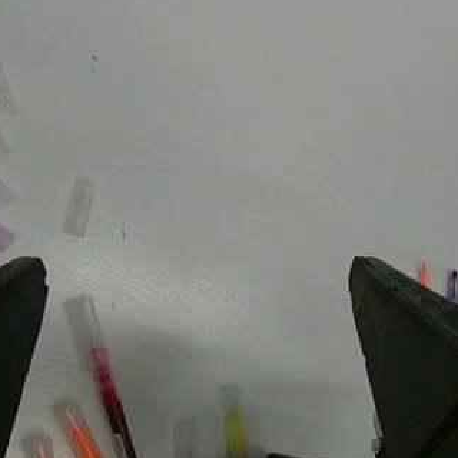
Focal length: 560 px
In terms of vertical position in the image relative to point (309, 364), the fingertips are further up.
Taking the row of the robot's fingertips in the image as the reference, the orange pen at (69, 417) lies below it.
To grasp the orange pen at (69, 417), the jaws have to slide left.
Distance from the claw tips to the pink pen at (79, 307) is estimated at 19.3 centimeters.
